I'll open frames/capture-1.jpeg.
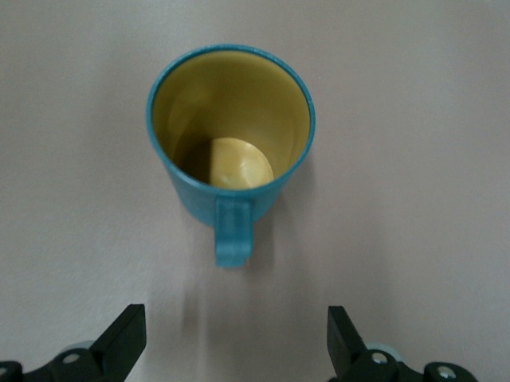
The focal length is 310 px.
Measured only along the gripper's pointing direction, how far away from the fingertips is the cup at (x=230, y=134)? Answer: Around 79 mm
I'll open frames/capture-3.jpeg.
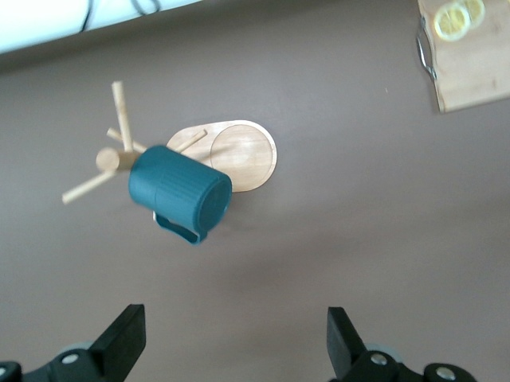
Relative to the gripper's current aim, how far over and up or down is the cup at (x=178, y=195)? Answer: Left: 79 mm / up: 45 mm
